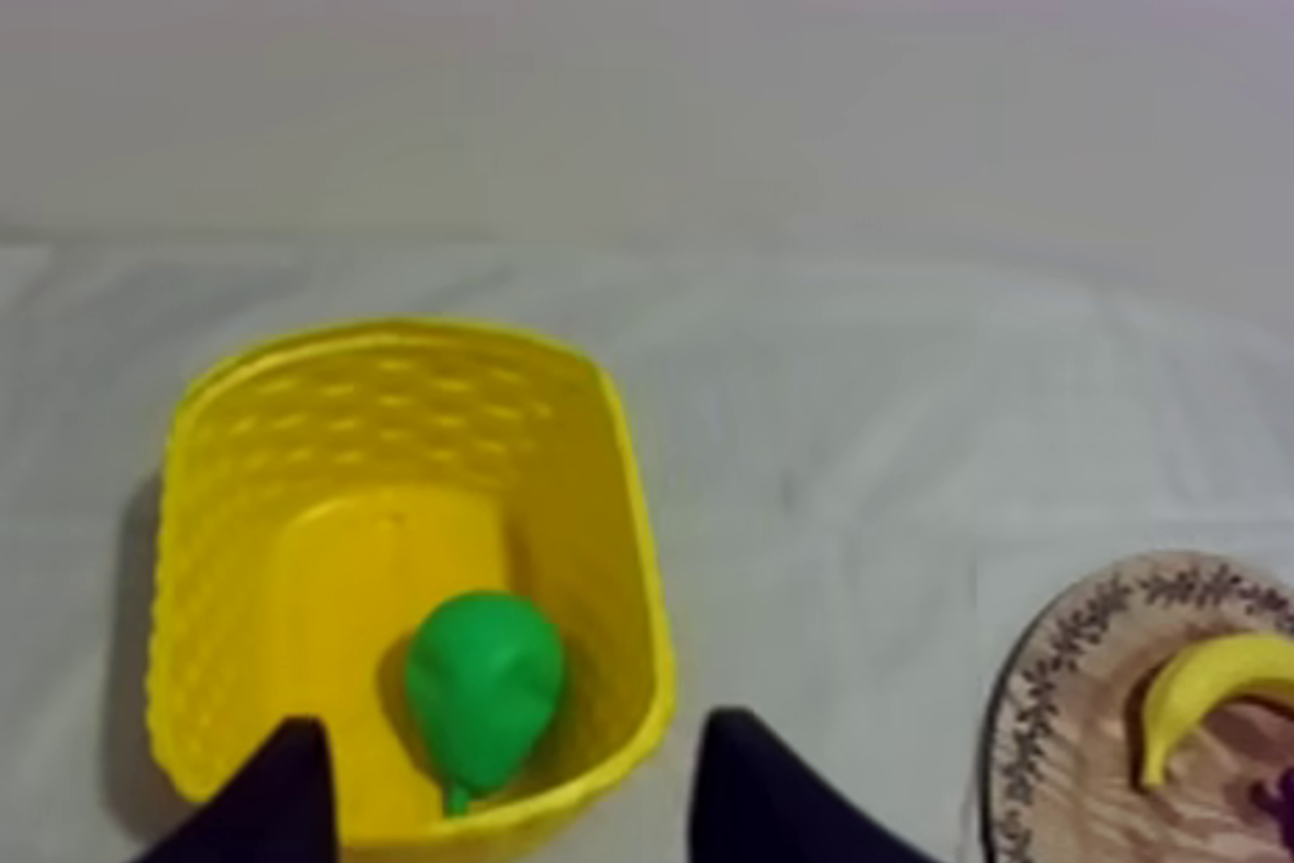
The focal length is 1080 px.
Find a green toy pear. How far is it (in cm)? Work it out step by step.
Location: (482, 691)
Endpoints: (454, 599), (522, 773)
Span in the image = √((522 - 454)² + (773 - 599)²) = 187 px
True span ≈ 8.1 cm
Distance = focal length × true span / span in the image = 1080 × 8.1 / 187 = 46.8 cm
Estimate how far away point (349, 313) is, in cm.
63.5
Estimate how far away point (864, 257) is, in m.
0.668
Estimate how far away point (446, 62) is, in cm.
57.3
